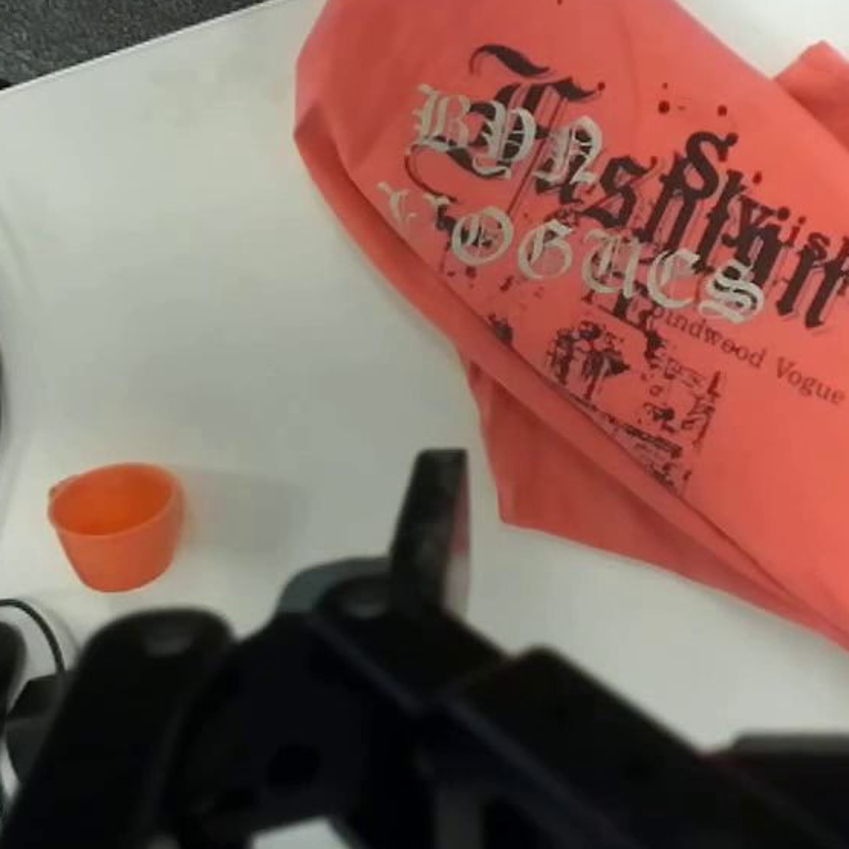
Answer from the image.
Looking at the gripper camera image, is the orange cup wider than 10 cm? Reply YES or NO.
NO.

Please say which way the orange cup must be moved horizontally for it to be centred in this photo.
Right.

